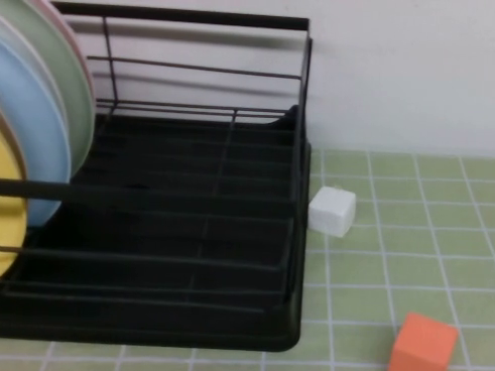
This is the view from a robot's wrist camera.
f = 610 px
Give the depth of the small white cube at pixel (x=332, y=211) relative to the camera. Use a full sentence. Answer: The small white cube at pixel (x=332, y=211) sits 22.1 inches from the camera.
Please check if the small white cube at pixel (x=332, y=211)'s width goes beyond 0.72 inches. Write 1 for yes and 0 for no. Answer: 1
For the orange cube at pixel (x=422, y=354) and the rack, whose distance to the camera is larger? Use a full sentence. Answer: Of the orange cube at pixel (x=422, y=354) and the rack, the more remote from the camera is the rack.
